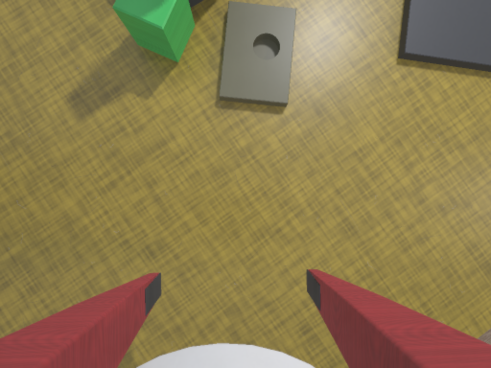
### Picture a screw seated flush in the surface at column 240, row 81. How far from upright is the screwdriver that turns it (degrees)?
0°

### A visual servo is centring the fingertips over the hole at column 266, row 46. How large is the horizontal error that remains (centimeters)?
17 cm

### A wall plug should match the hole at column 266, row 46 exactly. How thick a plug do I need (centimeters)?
2 cm

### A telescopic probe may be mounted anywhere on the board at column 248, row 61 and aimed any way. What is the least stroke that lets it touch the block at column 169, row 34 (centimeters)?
3 cm

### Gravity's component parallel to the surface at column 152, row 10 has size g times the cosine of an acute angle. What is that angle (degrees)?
90°

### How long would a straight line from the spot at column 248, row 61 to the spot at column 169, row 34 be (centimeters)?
6 cm

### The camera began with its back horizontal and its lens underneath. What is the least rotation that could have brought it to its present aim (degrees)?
2°

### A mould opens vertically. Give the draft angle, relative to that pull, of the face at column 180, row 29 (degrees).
0°

